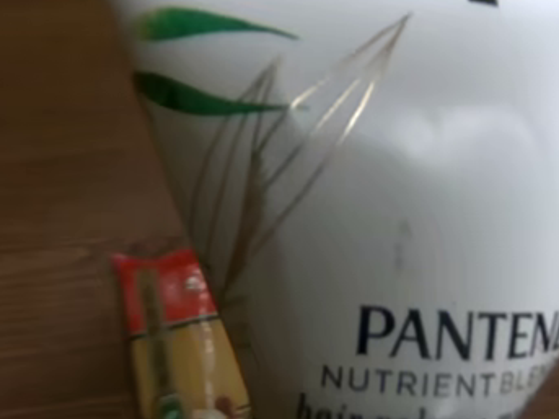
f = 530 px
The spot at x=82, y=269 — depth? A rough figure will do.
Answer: 49 cm
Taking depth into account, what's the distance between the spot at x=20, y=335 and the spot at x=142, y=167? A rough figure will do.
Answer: 17 cm
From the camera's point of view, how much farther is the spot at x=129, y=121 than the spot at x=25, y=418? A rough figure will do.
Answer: 7 cm
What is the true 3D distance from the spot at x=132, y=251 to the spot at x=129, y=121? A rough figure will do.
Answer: 13 cm
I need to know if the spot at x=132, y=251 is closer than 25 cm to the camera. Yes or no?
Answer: No
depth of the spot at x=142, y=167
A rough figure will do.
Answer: 51 cm
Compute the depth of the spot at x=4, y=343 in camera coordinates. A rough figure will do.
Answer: 46 cm
